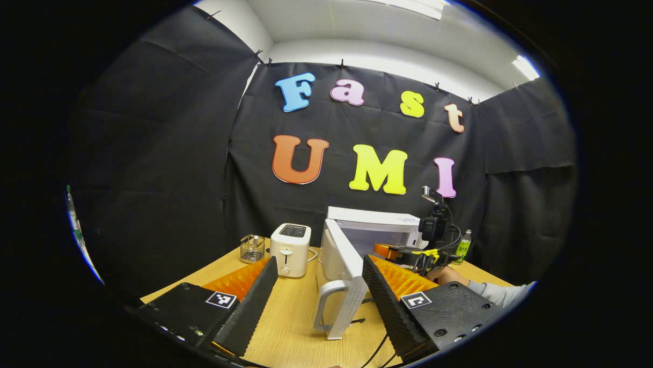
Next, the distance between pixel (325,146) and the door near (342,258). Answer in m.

0.770 m

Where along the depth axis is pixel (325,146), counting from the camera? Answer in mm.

914 mm

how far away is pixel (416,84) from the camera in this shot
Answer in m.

0.953 m

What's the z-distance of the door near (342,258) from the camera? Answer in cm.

23.1 cm

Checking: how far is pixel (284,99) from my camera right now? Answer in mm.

917 mm

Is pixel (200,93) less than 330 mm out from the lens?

no

